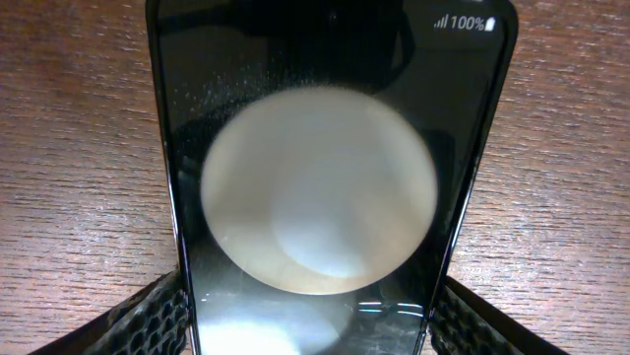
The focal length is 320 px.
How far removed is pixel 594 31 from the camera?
0.07 meters

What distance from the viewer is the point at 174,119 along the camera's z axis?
6.7 centimetres

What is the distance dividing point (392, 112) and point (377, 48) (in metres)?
0.01

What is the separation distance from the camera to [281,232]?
0.247 ft

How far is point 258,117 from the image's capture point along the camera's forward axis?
0.07 metres

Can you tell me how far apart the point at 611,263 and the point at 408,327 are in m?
0.06

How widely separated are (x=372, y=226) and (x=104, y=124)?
70 millimetres

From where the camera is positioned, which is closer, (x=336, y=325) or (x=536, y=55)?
(x=536, y=55)

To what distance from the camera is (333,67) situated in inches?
2.47

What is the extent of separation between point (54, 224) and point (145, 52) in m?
0.06

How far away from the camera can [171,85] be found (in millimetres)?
64

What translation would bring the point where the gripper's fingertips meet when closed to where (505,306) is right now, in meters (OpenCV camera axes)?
(0.061, 0.007, 0.005)

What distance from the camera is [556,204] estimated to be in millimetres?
86

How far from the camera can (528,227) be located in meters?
0.09

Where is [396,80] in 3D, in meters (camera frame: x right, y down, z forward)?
(0.016, -0.020, 0.064)

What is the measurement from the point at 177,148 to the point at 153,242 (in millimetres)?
38

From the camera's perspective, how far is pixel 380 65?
0.206 ft

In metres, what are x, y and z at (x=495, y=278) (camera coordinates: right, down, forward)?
(0.055, 0.030, 0.096)

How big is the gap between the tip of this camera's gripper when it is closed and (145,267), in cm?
5.1

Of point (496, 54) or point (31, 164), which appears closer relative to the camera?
point (496, 54)

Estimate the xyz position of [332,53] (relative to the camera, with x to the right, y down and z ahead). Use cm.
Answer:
(0.3, -2.4, 6.2)

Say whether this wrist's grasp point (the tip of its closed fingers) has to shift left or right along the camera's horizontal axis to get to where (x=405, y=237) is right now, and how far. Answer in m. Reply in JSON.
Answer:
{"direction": "right", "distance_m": 0.023}

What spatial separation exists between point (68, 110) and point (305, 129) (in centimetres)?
6.0
